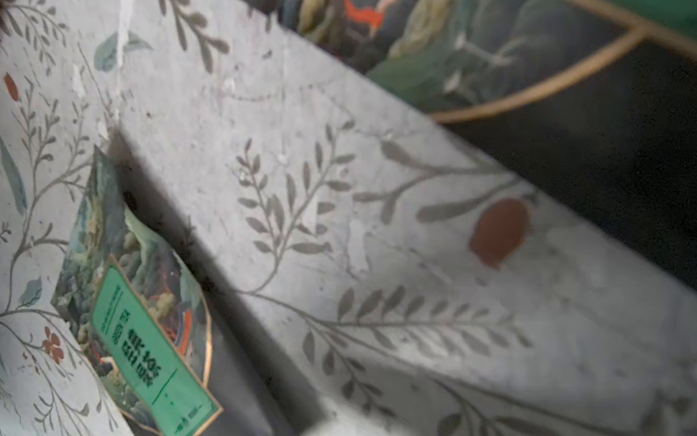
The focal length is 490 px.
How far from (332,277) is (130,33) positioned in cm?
7.4

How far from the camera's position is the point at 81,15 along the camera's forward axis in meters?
0.123

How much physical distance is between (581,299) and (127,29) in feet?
0.361

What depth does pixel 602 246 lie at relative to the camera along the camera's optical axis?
7.4cm

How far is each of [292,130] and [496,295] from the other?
47mm

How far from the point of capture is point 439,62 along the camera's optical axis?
7.7cm

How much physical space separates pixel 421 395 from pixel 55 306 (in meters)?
0.139

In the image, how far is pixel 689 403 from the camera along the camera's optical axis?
2.86 inches

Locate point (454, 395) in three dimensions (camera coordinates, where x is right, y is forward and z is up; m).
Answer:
(0.018, 0.091, -0.030)

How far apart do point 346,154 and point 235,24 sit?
35mm

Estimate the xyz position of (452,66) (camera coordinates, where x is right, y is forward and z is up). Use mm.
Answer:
(14, 76, 20)

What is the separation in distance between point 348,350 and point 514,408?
0.032 m

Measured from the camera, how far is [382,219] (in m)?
0.090

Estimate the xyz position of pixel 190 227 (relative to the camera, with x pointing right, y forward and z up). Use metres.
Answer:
(-0.041, 0.118, -0.002)

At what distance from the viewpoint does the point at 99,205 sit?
0.128m

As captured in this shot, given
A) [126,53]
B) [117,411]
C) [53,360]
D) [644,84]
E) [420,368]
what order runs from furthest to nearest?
[53,360] → [117,411] → [126,53] → [420,368] → [644,84]

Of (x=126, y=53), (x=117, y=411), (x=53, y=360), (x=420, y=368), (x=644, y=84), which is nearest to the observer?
(x=644, y=84)

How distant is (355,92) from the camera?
0.088 m

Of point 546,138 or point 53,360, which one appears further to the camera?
point 53,360

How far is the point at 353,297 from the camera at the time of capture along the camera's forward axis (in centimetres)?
9.8

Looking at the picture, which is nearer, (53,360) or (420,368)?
(420,368)

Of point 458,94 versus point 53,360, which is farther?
point 53,360

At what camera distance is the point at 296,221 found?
101 millimetres
